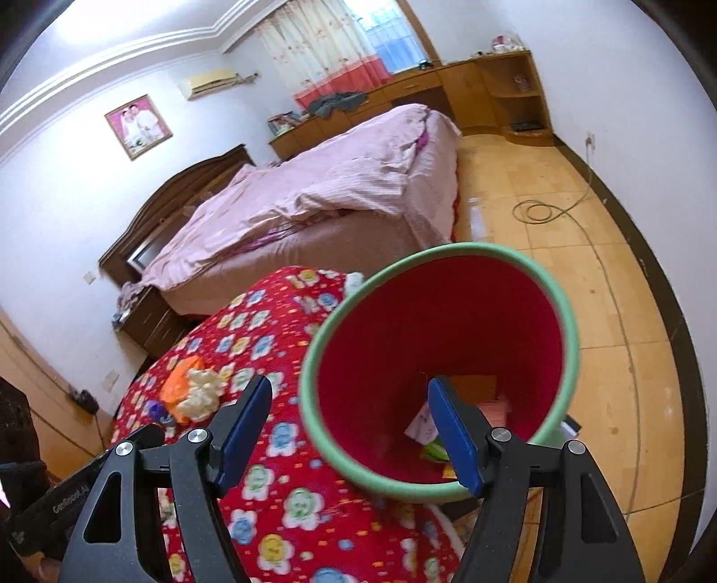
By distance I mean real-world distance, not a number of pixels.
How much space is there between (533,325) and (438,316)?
12.2cm

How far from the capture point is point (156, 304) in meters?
1.645

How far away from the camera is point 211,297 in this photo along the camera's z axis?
138.7cm

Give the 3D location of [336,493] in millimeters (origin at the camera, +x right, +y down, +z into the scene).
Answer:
(-11, 141, 176)

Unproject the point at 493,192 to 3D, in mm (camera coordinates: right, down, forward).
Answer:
(834, -676, 1385)

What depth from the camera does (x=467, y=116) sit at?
6.815 feet

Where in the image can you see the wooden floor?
(605, 269)

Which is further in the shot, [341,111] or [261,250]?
[341,111]

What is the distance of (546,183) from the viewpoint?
121.4 centimetres

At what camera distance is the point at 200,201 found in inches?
87.42

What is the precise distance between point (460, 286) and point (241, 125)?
359.9 cm

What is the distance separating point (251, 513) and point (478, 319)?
1.077 ft

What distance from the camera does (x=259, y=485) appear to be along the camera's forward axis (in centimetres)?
20.7

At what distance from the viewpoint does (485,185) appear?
4.816 ft

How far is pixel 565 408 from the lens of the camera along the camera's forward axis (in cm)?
13.6

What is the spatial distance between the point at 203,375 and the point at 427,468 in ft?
1.086

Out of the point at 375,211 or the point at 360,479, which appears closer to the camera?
the point at 360,479

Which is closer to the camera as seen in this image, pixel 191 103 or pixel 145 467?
pixel 145 467
